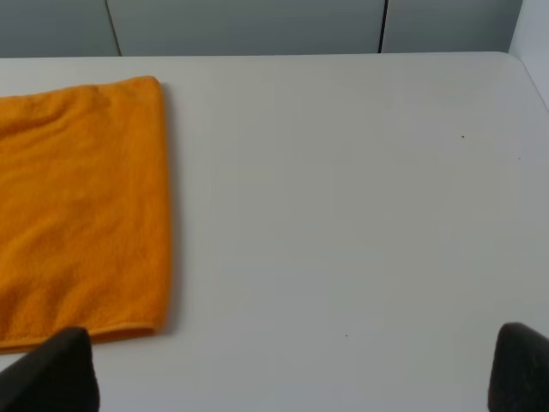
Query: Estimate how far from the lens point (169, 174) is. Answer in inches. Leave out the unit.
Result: 19.1
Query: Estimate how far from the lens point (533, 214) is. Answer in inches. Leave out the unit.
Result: 18.3
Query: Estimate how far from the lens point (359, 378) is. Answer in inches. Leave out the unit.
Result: 14.4
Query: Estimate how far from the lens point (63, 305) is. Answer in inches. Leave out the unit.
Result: 15.3
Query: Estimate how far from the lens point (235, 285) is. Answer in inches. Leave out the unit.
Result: 16.3
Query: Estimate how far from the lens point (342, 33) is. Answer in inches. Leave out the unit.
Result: 27.8
